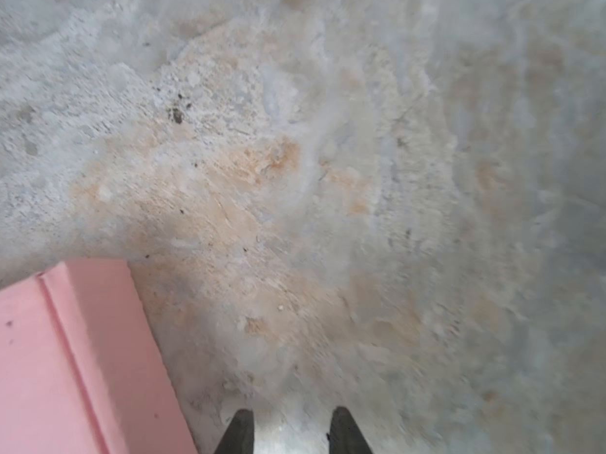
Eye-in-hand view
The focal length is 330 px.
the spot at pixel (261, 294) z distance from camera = 0.128 meters
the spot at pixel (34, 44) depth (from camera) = 0.131 meters
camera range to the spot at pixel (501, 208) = 0.134 meters
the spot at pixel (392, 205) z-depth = 0.132 meters
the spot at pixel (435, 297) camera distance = 0.131 meters
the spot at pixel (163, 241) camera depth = 0.128 meters
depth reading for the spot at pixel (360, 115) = 0.134 meters
